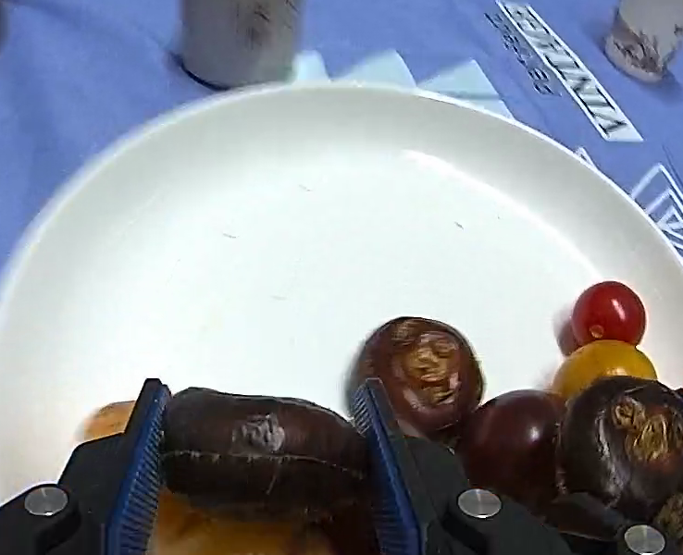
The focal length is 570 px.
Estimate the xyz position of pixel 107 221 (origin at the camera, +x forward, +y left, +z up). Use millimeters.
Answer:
(185, 81, 19)

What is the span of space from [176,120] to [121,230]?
0.162ft

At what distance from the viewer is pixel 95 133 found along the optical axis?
0.819ft

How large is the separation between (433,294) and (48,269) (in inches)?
5.47

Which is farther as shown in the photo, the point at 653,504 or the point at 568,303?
the point at 568,303

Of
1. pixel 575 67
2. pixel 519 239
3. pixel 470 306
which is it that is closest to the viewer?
pixel 470 306

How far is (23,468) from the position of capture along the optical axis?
12.7 centimetres

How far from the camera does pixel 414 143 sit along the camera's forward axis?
0.807 ft

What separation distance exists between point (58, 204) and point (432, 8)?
318 millimetres

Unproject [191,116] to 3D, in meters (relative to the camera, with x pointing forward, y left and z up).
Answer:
(0.209, 0.058, 0.063)

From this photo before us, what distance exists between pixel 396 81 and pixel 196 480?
0.27 meters

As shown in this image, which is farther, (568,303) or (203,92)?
(203,92)

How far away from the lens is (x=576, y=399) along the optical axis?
12.8 cm

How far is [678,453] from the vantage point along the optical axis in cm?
11.1

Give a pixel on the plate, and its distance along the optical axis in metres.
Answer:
(309, 214), 0.228 metres

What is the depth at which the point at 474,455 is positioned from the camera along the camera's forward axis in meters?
0.15

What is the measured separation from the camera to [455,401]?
0.542 feet

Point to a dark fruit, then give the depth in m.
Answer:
[263,459], 0.100 m

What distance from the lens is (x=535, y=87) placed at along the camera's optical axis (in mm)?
338
